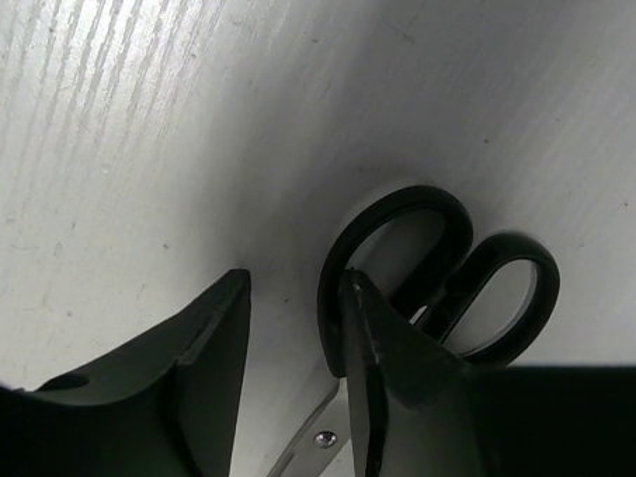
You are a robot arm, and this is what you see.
| measured depth of the scissors seen at (438, 277) | 15.0 cm. |
| the spot at pixel (534, 65)/the spot at pixel (141, 399) farther from lens | The spot at pixel (534, 65). |
| measured distance the spot at pixel (25, 302) to the scissors seen at (438, 277) | 11.2 cm. |
| depth gap the spot at pixel (323, 462) vs the spot at pixel (127, 394) | 11.8 cm. |
| camera depth of the spot at pixel (539, 51) | 12.9 cm. |
| the spot at pixel (431, 201) depth (from camera) | 14.1 cm. |
| depth reading for the spot at pixel (25, 302) | 14.9 cm. |
